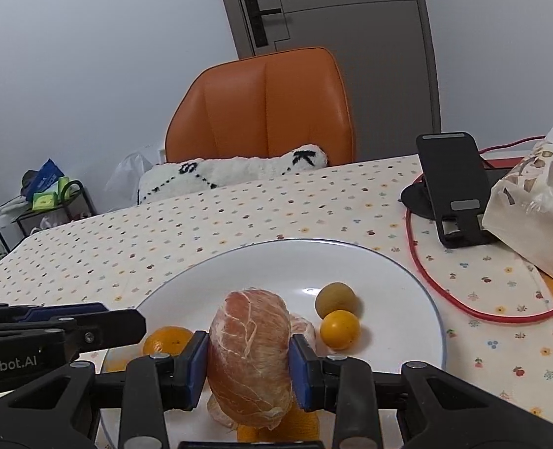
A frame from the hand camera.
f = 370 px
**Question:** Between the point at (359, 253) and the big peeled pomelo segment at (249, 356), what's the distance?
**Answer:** The distance is about 0.5 feet.

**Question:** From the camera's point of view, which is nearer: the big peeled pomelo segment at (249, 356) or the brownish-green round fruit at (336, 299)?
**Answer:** The big peeled pomelo segment is nearer the lens.

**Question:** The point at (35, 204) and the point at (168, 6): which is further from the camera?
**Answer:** The point at (35, 204), it's more distant.

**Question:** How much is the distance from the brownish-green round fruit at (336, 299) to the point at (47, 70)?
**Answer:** Roughly 6.5 feet.

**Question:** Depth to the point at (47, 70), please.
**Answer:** It's about 5.0 feet away.

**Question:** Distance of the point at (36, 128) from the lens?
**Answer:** Somewhere near 5.5 feet.

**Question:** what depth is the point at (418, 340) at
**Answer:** 0.6 feet or so.

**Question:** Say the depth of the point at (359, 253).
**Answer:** 0.8 feet.

